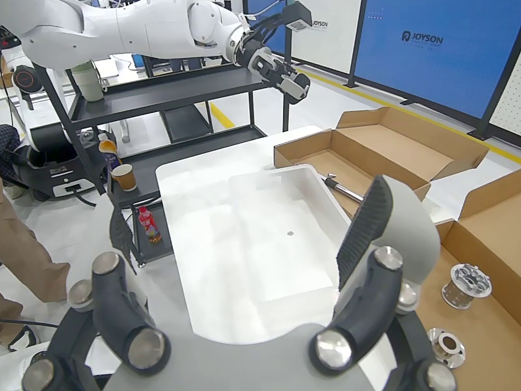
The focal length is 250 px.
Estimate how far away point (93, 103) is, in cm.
97.6
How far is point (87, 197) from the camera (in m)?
1.701
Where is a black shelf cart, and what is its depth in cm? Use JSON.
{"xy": [160, 96], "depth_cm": 95.7}
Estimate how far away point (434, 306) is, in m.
0.381
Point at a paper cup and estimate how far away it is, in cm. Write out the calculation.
Pixel: (124, 178)
Opposite edges: (119, 165), (127, 190)
Apparent size = sqrt((127 - 119)^2 + (190 - 165)^2) = 26 px
True size ≈ 11.7 cm
Distance from the camera = focal length * true size / apparent size = 250 * 11.7 / 26 = 112.5 cm
